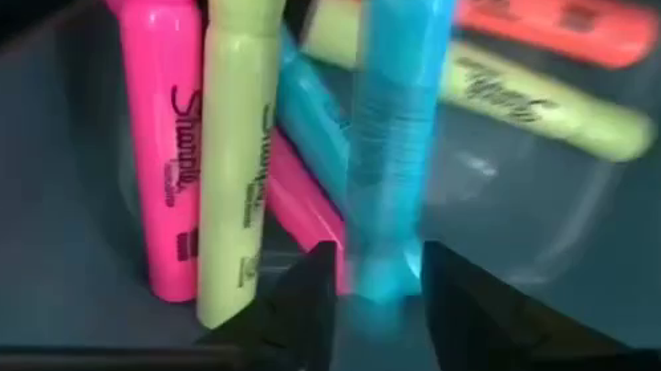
Operator: Which sits closer to the camera, the blue marker near (397,118) or the spot at (331,27), in this frame?
Robot: In the comparison between the blue marker near (397,118) and the spot at (331,27), the closer to the camera is the blue marker near (397,118).
Operator: Less than 40 cm from the camera: is that where the spot at (576,208) is? True or false?
Robot: true
Operator: distance from camera to the spot at (165,285)?
Robot: Seen from the camera, the spot at (165,285) lies at a depth of 13 cm.
Operator: Quick one: depth of the spot at (283,80)?
Robot: The spot at (283,80) appears at a camera distance of 12 cm.
Operator: Which has the larger distance to the camera, the spot at (659,96) or the spot at (568,256)?
Robot: Of the spot at (659,96) and the spot at (568,256), the camera is farther from the spot at (568,256).
